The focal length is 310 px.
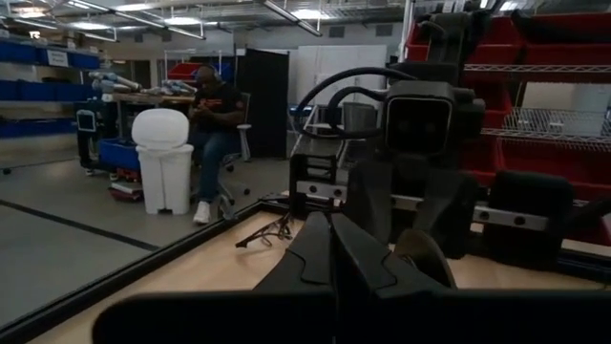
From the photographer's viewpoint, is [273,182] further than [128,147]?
Yes

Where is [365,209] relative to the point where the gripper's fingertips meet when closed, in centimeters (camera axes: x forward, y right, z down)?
(9.0, 2.7, 0.4)

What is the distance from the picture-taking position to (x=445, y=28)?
39.4 centimetres

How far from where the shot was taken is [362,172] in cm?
21.1

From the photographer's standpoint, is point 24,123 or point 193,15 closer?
point 24,123

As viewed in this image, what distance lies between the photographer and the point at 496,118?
1568 millimetres

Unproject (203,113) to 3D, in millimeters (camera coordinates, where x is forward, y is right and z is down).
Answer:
(2733, -918, -543)

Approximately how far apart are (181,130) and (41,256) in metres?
1.252

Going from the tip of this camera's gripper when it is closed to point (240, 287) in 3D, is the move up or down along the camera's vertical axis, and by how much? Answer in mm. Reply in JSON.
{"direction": "down", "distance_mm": 137}

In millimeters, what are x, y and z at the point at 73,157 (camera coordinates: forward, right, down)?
(4311, -3292, -245)

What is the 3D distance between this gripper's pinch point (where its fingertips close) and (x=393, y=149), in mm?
140

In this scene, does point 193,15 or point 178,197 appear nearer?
point 178,197

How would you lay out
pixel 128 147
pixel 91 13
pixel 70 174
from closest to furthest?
pixel 128 147, pixel 70 174, pixel 91 13

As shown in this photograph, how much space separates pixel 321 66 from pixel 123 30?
138.32 inches

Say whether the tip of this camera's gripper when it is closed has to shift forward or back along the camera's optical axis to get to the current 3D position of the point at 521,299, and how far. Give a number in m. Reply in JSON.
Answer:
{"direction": "back", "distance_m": 0.074}

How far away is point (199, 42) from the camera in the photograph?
17.091 feet

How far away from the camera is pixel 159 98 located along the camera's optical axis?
3.165 metres

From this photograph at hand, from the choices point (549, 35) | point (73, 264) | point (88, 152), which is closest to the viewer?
point (549, 35)

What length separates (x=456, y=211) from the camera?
0.193 meters

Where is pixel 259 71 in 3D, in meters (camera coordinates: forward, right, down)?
(3.969, -0.621, -1.329)

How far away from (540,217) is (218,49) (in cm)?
571.7

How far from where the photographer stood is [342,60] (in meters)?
4.348

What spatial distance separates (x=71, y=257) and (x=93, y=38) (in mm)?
4604

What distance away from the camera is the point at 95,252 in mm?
2004

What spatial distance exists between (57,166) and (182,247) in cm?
466.9

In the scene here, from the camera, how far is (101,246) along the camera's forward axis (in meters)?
2.091

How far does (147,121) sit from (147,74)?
10.967ft
